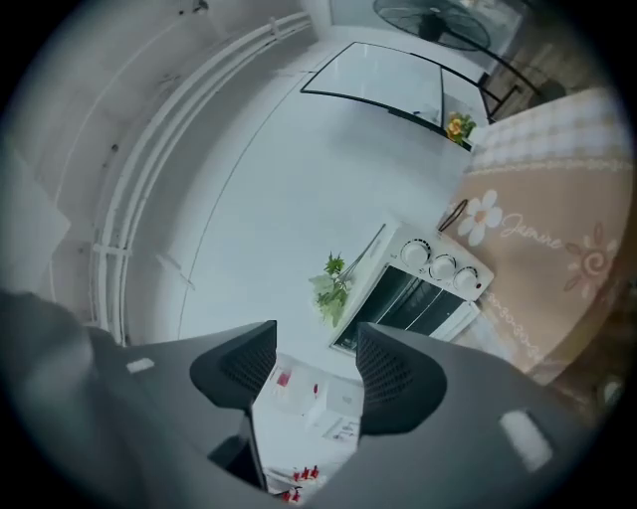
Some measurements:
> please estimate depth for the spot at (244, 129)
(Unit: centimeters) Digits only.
110.7
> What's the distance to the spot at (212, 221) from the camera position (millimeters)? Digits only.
1054
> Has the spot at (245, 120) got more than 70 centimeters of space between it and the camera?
yes
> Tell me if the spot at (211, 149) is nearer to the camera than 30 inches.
no
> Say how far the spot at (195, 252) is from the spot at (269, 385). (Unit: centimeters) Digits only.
112.9
